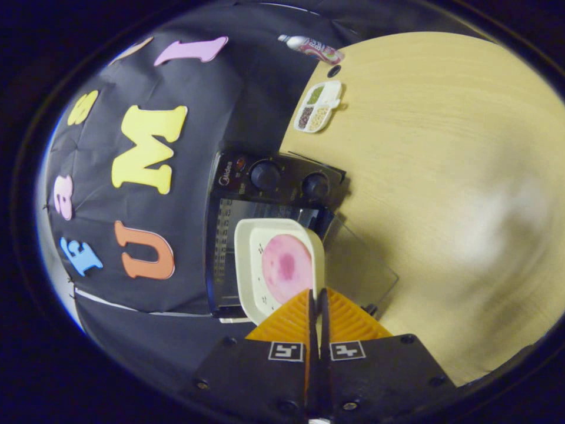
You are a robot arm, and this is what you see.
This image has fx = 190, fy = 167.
Prompt: Would you say the point at column 302, row 310 is behind the point at column 360, row 176, depth-wise, from the camera's view? Reply YES or NO.
Response: NO.

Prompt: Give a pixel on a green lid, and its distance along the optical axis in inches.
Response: Not visible.

Prompt: Give the pixel coordinates of a white divided tray.
Response: column 318, row 106

